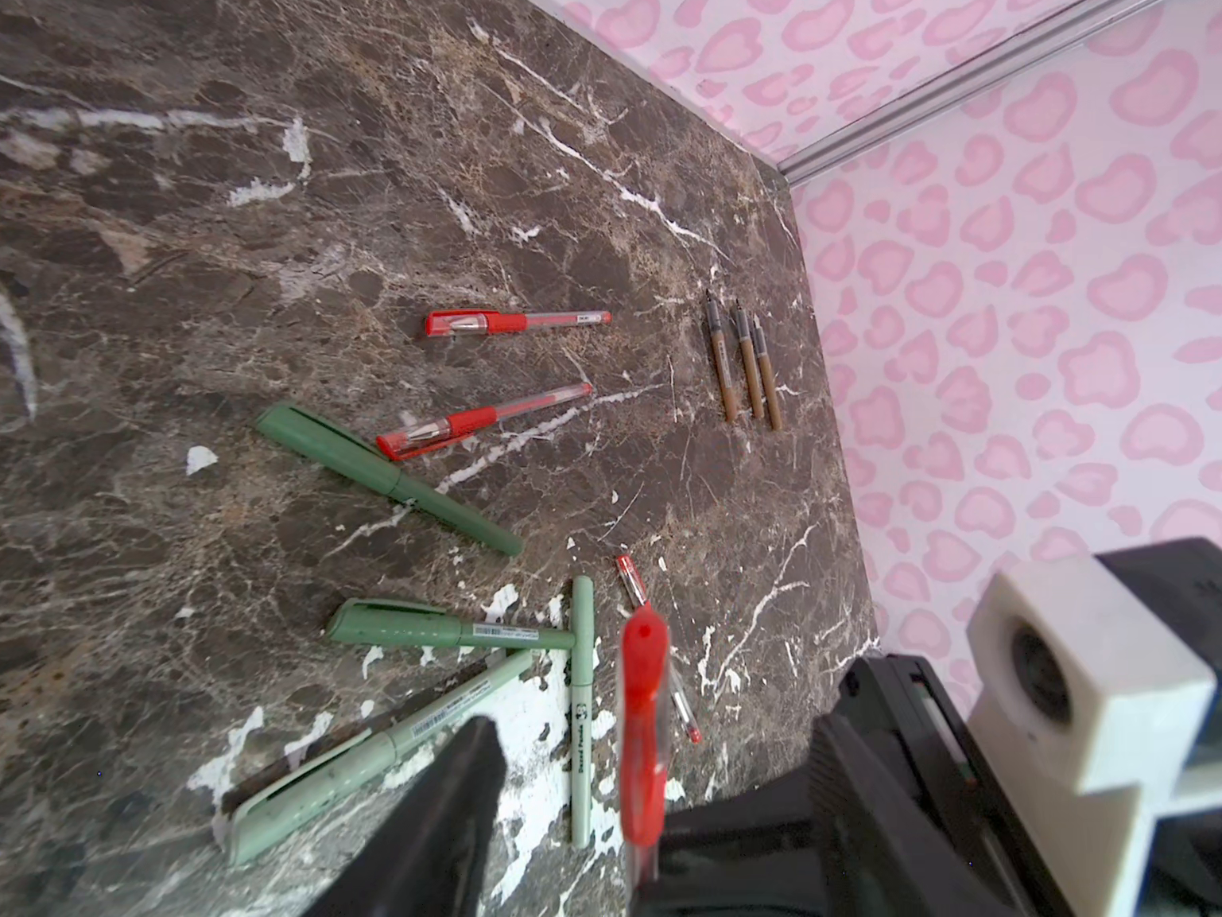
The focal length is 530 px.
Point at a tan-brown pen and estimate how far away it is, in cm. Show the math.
Location: (758, 335)
Endpoints: (754, 321), (779, 429)
Size in the image = sqrt((779 - 754)^2 + (429 - 321)^2) = 111 px
True size: about 11.8 cm
Distance = focal length * true size / size in the image = 530 * 11.8 / 111 = 56.3 cm
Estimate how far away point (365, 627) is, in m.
0.225
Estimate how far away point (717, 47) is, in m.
0.543
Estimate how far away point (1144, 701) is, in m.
0.087
